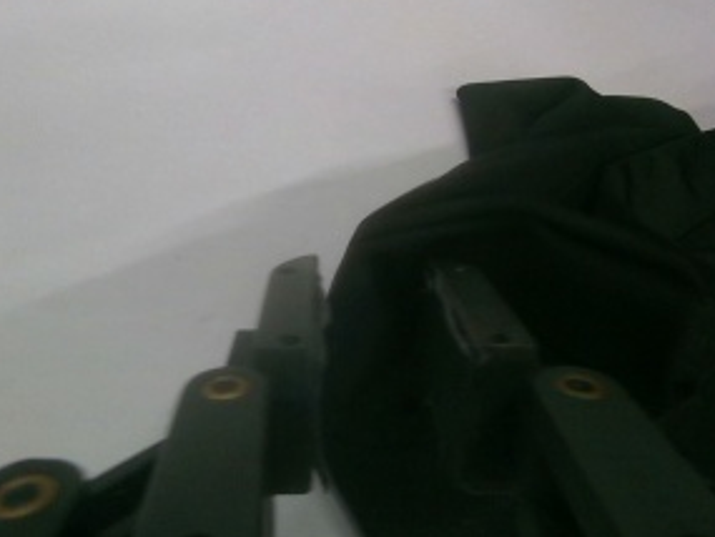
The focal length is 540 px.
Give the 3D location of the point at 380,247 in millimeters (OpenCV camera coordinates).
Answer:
(5, -5, 116)

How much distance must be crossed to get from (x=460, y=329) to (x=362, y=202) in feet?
0.279

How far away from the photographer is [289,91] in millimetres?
167

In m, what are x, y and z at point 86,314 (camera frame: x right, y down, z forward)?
(-0.057, 0.010, 0.109)

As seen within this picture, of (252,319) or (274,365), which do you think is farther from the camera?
(252,319)

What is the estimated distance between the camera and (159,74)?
147mm

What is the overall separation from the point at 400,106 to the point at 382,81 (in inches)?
0.46

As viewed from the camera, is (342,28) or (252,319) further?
(342,28)

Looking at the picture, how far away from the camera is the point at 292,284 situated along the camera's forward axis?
9.5cm

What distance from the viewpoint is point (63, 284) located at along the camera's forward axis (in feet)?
0.361

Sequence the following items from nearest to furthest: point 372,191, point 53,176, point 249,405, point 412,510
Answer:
point 249,405 < point 412,510 < point 53,176 < point 372,191

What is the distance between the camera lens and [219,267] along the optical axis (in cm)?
12.9

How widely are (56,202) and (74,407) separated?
47 millimetres

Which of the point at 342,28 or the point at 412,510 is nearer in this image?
the point at 412,510

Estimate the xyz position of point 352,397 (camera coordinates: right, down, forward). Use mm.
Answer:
(-1, 22, 93)

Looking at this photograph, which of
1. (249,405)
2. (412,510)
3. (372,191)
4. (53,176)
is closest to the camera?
(249,405)

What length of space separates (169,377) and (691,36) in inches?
14.97

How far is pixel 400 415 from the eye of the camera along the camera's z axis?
94 mm

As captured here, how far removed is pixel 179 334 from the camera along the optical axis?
0.117 m

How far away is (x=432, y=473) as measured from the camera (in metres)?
0.093

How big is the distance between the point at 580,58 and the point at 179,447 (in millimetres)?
273

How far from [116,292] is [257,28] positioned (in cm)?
10.4

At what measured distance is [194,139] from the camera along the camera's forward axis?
0.467 feet
